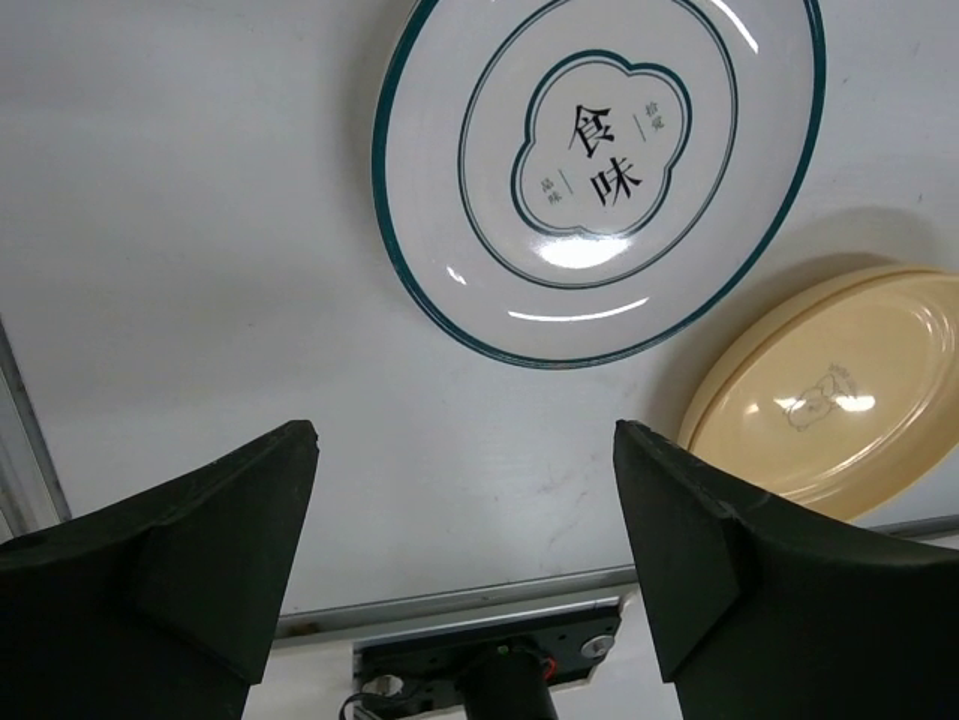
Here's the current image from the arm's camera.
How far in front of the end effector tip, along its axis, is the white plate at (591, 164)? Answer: About 131 mm
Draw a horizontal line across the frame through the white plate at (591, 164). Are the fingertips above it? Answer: No
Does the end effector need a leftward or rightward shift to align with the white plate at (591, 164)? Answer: Right
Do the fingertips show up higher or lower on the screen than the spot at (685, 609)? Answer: Higher
